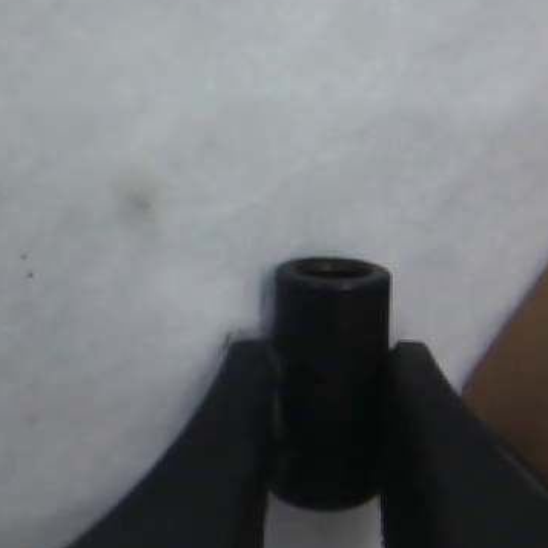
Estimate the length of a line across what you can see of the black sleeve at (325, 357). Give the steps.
Physical size ~ 3.6 cm
Opposite edges: (317, 508), (332, 257)
Size in pixels = sqrt((332 - 317)**2 + (508 - 257)**2) = 251 px
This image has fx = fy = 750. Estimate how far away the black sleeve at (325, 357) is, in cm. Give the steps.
Distance from the camera = focal length * physical size / size in pixels = 750 * 3.6 / 251 = 10.8 cm
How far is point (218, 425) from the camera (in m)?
0.08
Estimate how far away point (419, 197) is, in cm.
12.6
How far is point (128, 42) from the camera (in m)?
0.11
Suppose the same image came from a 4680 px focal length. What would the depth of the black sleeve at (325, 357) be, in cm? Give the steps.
Distance from the camera = focal length * physical size / size in pixels = 4680 * 3.6 / 251 = 67.1 cm
